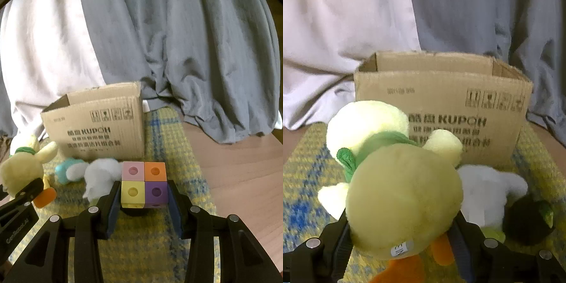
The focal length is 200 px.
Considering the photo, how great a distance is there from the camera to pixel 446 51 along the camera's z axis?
45.0 centimetres

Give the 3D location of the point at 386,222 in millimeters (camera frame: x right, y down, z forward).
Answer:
(-16, 35, 79)

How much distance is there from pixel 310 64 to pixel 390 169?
39.2 centimetres

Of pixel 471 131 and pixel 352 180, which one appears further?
pixel 471 131

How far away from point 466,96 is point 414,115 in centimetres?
7.1

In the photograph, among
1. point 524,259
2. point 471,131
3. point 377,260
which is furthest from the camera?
point 471,131

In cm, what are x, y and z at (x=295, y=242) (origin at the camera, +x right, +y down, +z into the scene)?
(-16.1, 12.7, 18.3)

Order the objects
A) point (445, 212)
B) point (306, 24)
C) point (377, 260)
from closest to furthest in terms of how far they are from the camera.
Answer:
point (445, 212) < point (377, 260) < point (306, 24)

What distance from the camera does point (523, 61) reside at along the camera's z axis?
14.91 inches

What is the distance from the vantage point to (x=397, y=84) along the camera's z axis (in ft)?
0.732

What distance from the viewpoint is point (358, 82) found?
219 mm

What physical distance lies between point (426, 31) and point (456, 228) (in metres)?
0.470

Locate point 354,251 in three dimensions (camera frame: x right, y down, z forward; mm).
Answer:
(-78, 126, 187)

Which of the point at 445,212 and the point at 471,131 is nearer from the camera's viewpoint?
the point at 445,212

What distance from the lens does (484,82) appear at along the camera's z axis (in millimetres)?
220

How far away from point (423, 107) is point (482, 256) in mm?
196

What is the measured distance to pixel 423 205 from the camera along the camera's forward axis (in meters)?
0.084

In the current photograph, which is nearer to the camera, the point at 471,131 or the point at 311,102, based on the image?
the point at 471,131

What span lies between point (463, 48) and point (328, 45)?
1.030 feet

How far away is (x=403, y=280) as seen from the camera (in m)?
0.085

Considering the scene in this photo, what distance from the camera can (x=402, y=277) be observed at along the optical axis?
86mm

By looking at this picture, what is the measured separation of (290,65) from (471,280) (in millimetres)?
479

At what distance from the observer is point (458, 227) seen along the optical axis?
8.7 cm
